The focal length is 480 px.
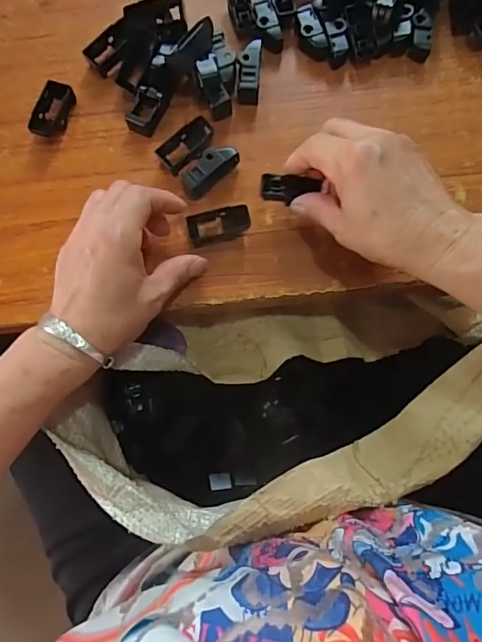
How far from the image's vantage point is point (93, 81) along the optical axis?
43.1cm

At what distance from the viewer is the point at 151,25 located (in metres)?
0.41

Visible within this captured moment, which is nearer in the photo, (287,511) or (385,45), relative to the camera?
(287,511)

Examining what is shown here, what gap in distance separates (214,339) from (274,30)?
0.28m

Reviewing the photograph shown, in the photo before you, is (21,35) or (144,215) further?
(21,35)

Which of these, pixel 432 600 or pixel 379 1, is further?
pixel 379 1

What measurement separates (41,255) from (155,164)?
0.12 metres

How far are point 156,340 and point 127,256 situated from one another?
11.0cm

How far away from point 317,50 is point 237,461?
379 mm

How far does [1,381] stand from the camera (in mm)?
309

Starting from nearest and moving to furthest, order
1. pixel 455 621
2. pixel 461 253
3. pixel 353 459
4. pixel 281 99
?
pixel 455 621, pixel 461 253, pixel 353 459, pixel 281 99

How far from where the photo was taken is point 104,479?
34.4 centimetres

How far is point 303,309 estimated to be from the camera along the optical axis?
463 mm

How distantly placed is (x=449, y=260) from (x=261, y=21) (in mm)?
276

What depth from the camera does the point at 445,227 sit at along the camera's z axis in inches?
11.52

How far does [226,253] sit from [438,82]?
0.24 metres

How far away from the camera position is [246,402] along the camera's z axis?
0.46m

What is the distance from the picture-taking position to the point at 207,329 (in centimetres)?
47.3

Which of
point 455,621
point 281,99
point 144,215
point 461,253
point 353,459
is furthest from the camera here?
point 281,99

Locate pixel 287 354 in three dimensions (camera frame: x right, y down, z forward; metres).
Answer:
(0.041, 0.030, 0.426)

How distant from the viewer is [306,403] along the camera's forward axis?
0.47m

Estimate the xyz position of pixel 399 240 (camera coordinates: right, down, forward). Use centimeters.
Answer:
(9.8, -5.0, 29.8)

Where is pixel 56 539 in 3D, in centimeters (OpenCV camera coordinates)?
(-17.7, 20.9, 46.2)
